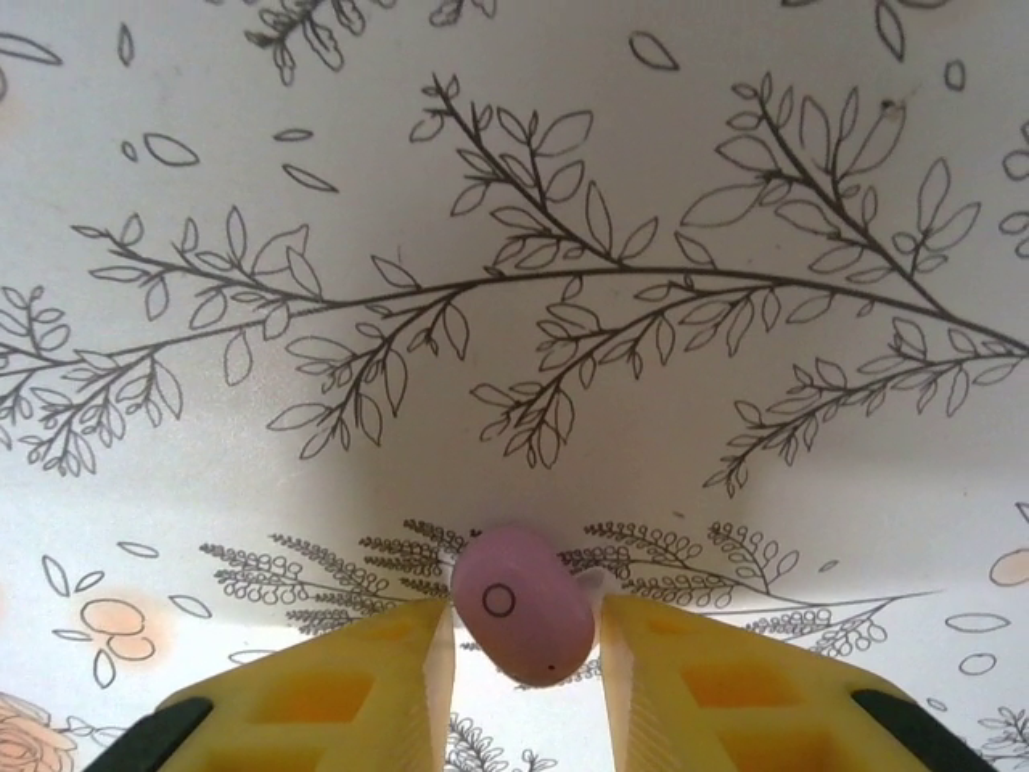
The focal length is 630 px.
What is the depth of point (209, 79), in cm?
6.2
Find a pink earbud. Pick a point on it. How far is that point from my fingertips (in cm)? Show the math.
Where the fingertips would meet: at (527, 624), depth ≈ 9.3 cm
Pink earbud: at (520, 602), depth ≈ 8.6 cm
Ahead = object depth - fingertip depth = 8.6 - 9.3 = -0.7 cm
Right of the fingertips ≈ -0.1 cm
Down from the fingertips ≈ -0.6 cm
Total distance = sqrt(ahead^2 + right^2 + down^2) = sqrt((-0.7)^2 + (-0.1)^2 + (-0.6)^2) = 0.9 cm
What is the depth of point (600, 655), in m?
0.094
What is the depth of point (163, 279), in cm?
7.0
